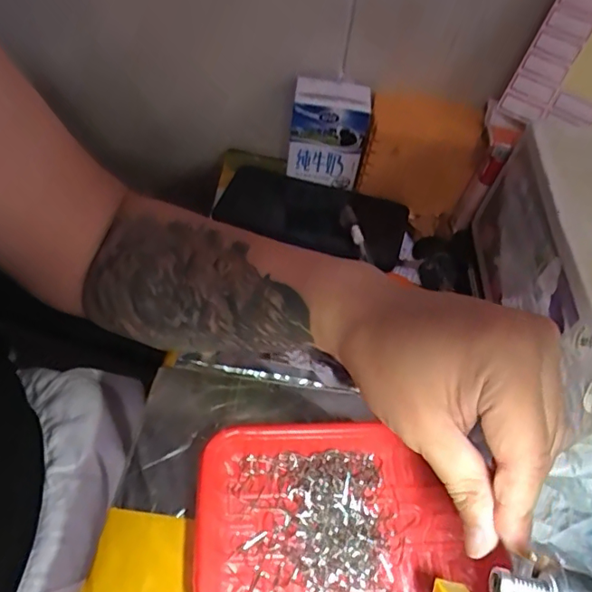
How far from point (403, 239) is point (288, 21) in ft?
0.706

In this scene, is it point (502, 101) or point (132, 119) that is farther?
point (132, 119)

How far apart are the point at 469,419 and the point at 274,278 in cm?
12.8

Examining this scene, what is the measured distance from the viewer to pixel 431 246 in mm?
457

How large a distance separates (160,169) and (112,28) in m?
0.152

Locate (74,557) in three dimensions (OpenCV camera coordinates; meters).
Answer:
(-0.138, 0.163, 0.322)

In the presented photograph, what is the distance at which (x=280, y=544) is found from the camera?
11.32 inches

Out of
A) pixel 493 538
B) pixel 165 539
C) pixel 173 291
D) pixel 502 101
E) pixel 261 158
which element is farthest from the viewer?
pixel 261 158

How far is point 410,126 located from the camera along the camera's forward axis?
2.176ft

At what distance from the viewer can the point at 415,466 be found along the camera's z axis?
329 mm

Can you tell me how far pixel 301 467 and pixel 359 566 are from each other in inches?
2.44

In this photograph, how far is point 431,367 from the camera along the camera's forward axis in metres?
0.215

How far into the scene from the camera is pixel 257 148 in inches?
21.80

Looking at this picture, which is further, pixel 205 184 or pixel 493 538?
pixel 205 184

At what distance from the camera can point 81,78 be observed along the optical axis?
0.595 m

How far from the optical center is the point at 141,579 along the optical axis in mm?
269

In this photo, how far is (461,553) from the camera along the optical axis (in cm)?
30.0

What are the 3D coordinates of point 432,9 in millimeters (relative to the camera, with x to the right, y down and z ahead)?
(120, -252, 454)

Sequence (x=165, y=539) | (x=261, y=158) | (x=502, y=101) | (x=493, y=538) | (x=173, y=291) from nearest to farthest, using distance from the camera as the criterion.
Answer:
(x=493, y=538) → (x=165, y=539) → (x=173, y=291) → (x=502, y=101) → (x=261, y=158)

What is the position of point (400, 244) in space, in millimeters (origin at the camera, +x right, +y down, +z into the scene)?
(97, -48, 480)

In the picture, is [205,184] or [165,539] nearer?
[165,539]

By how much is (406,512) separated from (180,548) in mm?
133

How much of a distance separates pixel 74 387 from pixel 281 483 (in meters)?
0.214
